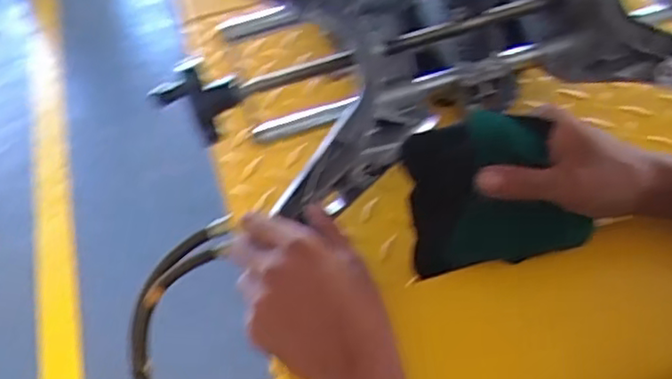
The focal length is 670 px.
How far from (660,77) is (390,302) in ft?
1.078

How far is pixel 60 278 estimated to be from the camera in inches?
83.80

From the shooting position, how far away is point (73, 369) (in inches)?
80.36

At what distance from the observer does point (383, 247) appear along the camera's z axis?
0.548 meters

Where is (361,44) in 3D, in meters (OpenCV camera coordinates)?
(0.022, -0.124, 0.570)

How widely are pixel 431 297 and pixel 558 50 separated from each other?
0.290 meters

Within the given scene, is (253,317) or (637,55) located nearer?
(253,317)

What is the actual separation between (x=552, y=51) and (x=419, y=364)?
33.7 centimetres

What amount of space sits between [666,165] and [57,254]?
2.034m

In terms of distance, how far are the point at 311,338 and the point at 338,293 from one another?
0.111ft

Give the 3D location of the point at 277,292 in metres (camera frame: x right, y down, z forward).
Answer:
(-0.038, 0.067, 0.436)

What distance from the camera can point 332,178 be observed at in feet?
1.754

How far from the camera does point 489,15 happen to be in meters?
0.601

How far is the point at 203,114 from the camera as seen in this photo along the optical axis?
52.1 cm

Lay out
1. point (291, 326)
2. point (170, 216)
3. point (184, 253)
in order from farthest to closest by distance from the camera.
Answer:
1. point (170, 216)
2. point (184, 253)
3. point (291, 326)

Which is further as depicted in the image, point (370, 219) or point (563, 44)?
point (563, 44)

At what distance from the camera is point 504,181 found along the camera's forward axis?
0.470 metres

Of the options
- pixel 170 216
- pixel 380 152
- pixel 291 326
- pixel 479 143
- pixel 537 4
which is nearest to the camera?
pixel 291 326

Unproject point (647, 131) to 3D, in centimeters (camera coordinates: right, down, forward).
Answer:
(29.2, -5.5, 62.3)

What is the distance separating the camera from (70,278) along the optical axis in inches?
84.04

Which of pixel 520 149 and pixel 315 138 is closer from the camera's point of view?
pixel 520 149

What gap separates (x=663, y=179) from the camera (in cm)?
49.4

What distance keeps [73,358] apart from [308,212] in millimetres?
1790
